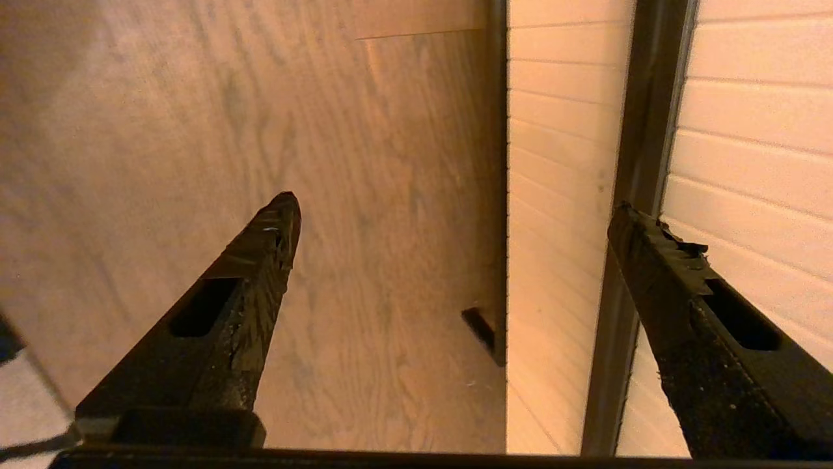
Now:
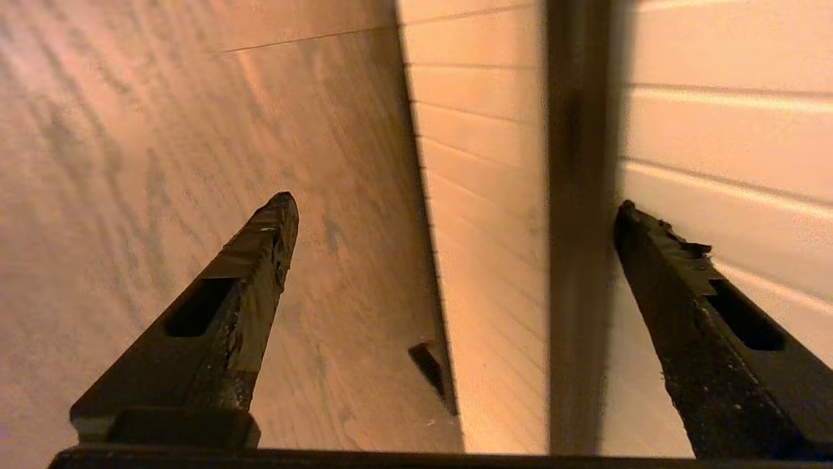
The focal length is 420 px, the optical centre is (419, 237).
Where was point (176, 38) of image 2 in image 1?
[322, 25]
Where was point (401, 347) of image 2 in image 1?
[456, 308]
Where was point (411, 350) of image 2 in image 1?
[464, 312]
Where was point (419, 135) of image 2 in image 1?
[509, 117]
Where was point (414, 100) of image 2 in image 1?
[510, 89]
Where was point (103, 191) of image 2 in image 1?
[251, 140]
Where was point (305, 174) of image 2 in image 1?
[401, 144]
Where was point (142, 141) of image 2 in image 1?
[286, 104]
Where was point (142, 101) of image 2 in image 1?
[291, 73]
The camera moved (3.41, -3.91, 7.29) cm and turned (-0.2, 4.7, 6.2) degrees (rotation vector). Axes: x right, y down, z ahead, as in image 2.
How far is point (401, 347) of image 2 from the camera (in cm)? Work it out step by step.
Same point in image 1: (456, 308)
Lens distortion: small
Corrected for the turn = (456, 308) rotated by (0.2, -4.7, -6.2) degrees = (429, 304)
Disparity in y = 304 - 347 = -43 px
Pixels from centre = 304 - 237 = 67 px
Depth = (focal length * move down - pixels from centre * move ahead) / disparity = (420 * (-3.91) - 67 * 7.29) / (-43) = (-1642.2 - 488.43) / (-43) = -2130.63 / (-43) = 49.5 cm
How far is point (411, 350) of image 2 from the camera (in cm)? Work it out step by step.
Same point in image 1: (464, 312)
Lens distortion: small
Corrected for the turn = (464, 312) rotated by (0.2, -4.7, -6.2) degrees = (437, 307)
Disparity in y = 307 - 350 = -43 px
Pixels from centre = 307 - 237 = 70 px
Depth = (focal length * move down - pixels from centre * move ahead) / disparity = (420 * (-3.91) - 70 * 7.29) / (-43) = (-1642.2 - 510.3) / (-43) = -2152.5 / (-43) = 50.1 cm
